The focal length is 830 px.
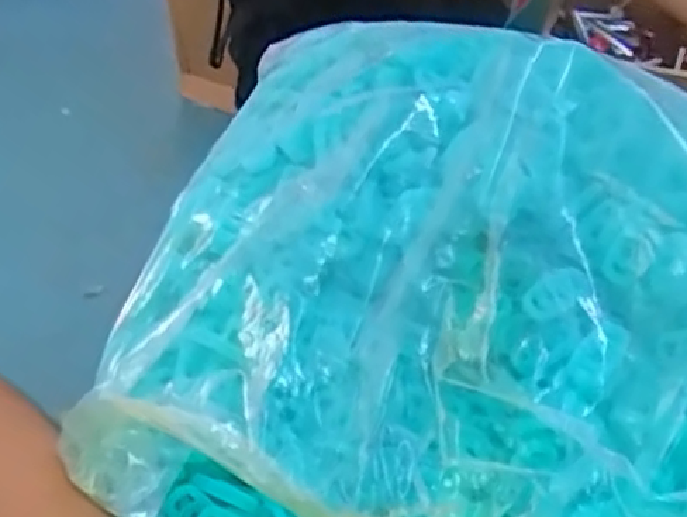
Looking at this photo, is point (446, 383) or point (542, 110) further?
point (542, 110)

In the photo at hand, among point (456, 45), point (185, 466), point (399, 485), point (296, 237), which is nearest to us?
point (399, 485)

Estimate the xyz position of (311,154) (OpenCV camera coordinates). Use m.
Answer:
(-0.015, -0.049, 0.414)

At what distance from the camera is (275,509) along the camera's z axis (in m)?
0.34

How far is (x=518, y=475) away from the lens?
0.936 feet

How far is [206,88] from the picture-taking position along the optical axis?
2.10m

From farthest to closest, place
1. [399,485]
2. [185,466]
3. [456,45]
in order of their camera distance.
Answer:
[456,45] → [185,466] → [399,485]

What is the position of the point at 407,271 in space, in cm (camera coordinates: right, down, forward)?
(3.0, 0.7, 39.0)

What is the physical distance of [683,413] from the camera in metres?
0.33

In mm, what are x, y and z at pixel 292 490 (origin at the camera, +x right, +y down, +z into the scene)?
(-18, 81, 281)

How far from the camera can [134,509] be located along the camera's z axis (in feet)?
1.06

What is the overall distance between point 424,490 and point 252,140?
0.23 meters

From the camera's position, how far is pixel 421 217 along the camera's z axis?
393 mm

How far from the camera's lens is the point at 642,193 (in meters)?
0.38

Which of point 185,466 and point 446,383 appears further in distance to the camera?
point 185,466

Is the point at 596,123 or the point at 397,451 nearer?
the point at 397,451

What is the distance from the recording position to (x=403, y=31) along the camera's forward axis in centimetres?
47.8

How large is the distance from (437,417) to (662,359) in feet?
0.43

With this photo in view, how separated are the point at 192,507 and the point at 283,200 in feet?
0.49

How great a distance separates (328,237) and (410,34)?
14.1 centimetres

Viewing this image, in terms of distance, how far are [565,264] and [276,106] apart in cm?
18.9

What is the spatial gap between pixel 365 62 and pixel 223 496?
0.807 ft

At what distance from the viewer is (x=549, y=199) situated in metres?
0.38
